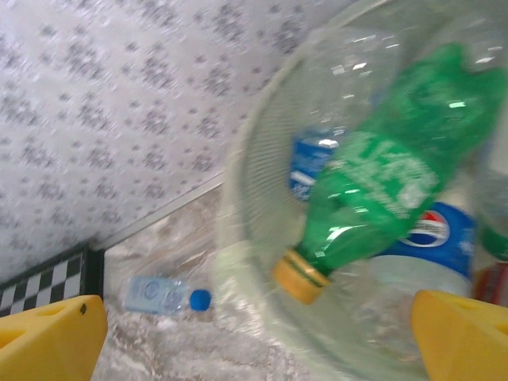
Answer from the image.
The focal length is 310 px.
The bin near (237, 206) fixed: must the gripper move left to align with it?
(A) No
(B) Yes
(B) Yes
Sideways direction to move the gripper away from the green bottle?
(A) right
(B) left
(B) left
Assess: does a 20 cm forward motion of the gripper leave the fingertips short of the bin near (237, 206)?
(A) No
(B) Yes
(A) No
